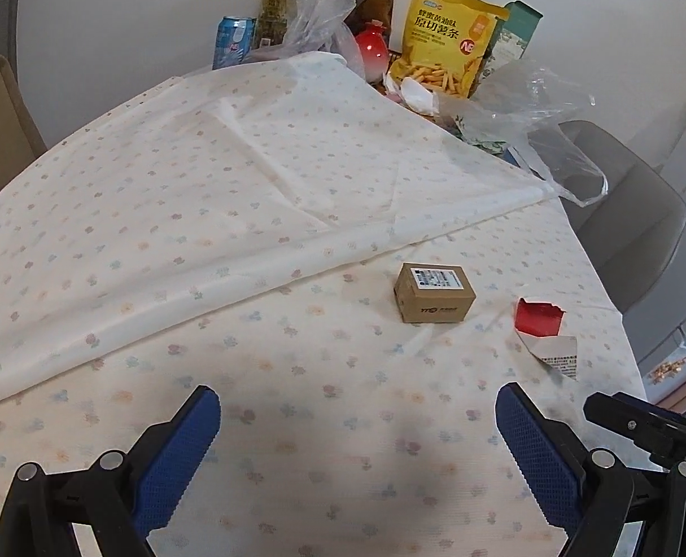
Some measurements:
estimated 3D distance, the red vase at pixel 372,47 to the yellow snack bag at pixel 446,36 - 0.16 metres.
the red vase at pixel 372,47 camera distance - 0.59 metres.
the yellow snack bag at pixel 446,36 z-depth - 0.58 metres.
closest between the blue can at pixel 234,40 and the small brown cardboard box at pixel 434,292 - The small brown cardboard box.
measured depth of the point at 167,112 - 0.37 metres.
